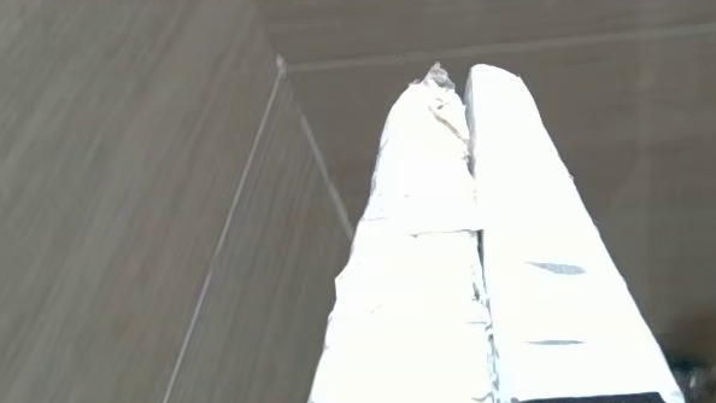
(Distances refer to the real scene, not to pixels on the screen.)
1. how far is it pixel (174, 338) to pixel (697, 5)
roughly 326 mm
2. camera to pixel (565, 127) distance pls
roughly 506 mm
3. How far is pixel (697, 5) from me, looking through this camera?
roughly 419 mm
4. Straight-line distance, pixel (110, 11) to pixel (229, 99)?
roughly 117 mm
5. Give me the depth of pixel (229, 99).
roughly 445 mm
6. What distance separates pixel (24, 54) from the camera?
roughly 287 mm
7. Checking: how far is pixel (315, 231) from my camera right now?
roughly 555 mm
